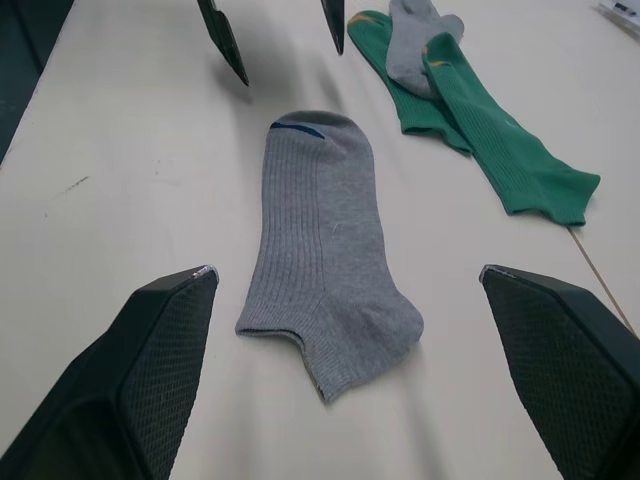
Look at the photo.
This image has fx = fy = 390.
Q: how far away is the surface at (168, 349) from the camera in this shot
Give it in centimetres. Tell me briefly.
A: The depth of the surface at (168, 349) is 7.1 centimeters.
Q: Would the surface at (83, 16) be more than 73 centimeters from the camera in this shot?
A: no
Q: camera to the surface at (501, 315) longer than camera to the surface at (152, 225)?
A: no
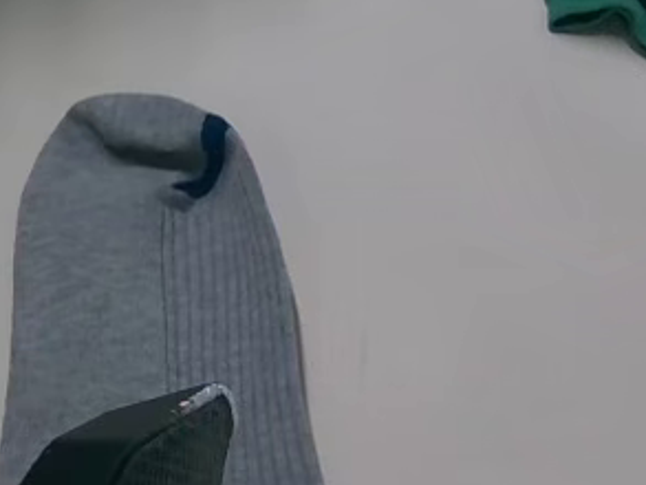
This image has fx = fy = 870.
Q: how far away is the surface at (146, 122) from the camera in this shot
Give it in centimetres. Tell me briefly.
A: The depth of the surface at (146, 122) is 29.4 centimeters.
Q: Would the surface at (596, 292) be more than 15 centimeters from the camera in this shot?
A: yes
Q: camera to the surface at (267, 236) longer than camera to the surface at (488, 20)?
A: no
